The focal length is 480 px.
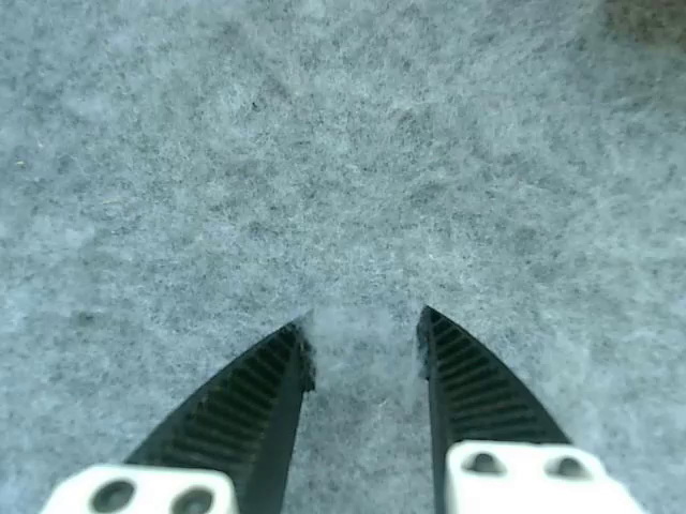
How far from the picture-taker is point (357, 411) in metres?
0.131

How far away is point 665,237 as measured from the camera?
0.128 m

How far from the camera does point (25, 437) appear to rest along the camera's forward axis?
0.135m

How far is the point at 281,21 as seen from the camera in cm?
13.5

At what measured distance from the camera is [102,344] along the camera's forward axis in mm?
135

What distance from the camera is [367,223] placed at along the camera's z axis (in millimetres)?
132

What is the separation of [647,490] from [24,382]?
0.171 m

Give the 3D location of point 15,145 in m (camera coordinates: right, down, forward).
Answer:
(-0.093, -0.032, 0.138)

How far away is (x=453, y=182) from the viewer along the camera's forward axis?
0.430ft

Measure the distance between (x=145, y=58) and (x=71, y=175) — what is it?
0.039 metres

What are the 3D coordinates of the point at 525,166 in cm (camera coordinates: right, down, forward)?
(4.9, -2.4, 13.0)

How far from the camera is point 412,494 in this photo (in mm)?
129

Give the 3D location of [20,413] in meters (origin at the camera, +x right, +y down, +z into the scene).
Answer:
(-0.090, 0.044, 0.135)

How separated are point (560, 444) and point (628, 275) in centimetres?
6.6

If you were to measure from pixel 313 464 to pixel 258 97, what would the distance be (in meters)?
0.101

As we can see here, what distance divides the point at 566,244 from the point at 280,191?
78 mm

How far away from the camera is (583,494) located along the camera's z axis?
7.0cm

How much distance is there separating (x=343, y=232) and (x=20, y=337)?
0.313 feet
